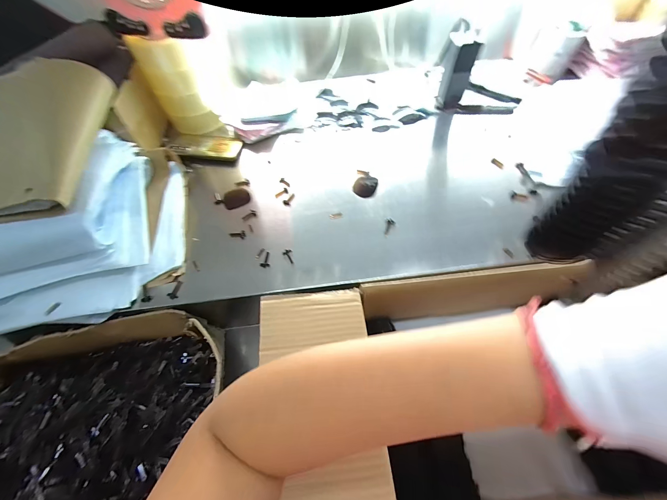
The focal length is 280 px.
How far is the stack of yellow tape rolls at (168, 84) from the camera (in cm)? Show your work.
Endpoints: (156, 38), (209, 133)
Physical span: about 23.3 cm
Span in the image = sqrt((209 - 156)^2 + (133 - 38)^2) = 109 px
Distance from the camera = focal length * physical span / span in the image = 280 * 23.3 / 109 = 59.9 cm
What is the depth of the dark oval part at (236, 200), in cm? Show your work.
Endpoints: (223, 204), (249, 192)
Physical span: about 5.6 cm
Span in the image = sqrt((249 - 223)^2 + (204 - 192)^2) = 29 px
Distance from the camera = focal length * physical span / span in the image = 280 * 5.6 / 29 = 54.1 cm
